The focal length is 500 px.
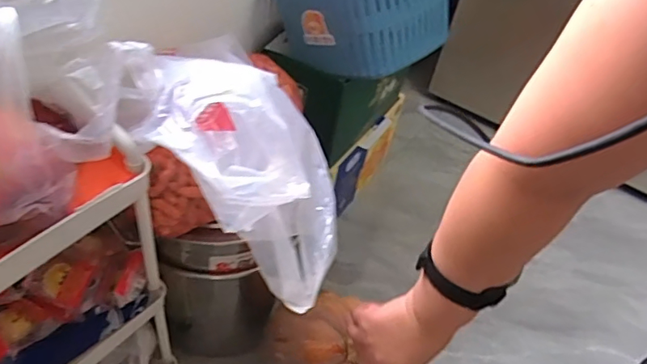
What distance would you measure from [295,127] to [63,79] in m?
0.256

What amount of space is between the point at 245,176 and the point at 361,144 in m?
0.664

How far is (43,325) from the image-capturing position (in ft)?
1.989

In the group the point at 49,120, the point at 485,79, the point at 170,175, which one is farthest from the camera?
the point at 485,79

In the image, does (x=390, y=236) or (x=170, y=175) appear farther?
(x=390, y=236)

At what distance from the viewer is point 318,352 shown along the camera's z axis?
638 millimetres

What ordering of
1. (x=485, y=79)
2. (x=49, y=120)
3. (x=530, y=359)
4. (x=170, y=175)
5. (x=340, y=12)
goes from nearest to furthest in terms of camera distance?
(x=49, y=120), (x=170, y=175), (x=340, y=12), (x=530, y=359), (x=485, y=79)

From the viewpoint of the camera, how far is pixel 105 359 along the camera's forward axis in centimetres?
62.9

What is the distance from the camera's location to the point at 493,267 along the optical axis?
1.454 ft

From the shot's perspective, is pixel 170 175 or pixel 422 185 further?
pixel 422 185

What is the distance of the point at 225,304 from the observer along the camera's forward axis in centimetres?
95.0

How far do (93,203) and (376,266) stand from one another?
78.1cm

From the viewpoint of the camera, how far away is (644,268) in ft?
4.174

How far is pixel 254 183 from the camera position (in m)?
0.409

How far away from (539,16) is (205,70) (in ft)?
3.963

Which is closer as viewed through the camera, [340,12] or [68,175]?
[68,175]

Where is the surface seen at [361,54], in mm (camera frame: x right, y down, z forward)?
(55, -202, 800)

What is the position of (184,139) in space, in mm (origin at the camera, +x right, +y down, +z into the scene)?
(-118, -36, 407)

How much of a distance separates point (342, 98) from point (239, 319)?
0.456 m

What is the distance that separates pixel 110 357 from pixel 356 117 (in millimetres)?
579

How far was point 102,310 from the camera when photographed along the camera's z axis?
0.653m

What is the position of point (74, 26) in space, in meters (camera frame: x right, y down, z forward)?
(-0.210, -0.132, 0.386)

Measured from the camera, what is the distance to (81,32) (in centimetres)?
39.8
